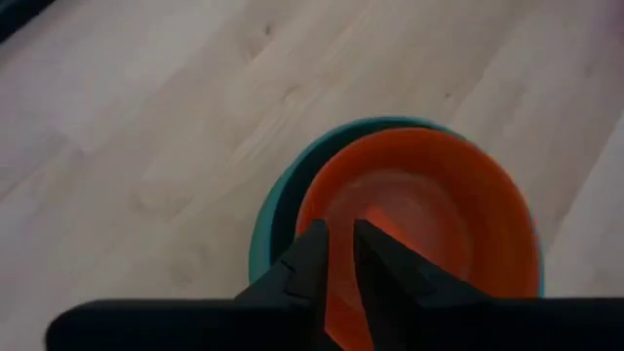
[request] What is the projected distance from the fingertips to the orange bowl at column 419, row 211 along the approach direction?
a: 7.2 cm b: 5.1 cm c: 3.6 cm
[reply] a
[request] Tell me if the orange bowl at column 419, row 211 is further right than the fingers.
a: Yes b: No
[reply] a
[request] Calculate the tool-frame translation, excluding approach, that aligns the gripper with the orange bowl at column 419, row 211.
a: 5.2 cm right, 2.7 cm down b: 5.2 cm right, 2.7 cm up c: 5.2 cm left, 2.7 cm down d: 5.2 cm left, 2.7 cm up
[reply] a
